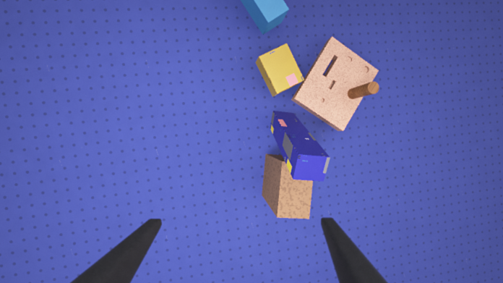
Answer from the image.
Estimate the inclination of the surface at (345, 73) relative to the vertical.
90 deg.

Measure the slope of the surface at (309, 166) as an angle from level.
21 deg.

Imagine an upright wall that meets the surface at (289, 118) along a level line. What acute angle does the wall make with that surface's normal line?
69 deg.

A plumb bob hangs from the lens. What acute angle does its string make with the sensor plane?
82 deg.

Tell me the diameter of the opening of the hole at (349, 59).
1 cm.

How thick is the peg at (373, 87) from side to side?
2 cm.

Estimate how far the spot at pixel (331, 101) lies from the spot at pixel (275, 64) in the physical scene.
13 cm.

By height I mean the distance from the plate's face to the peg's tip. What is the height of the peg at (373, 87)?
7 cm.

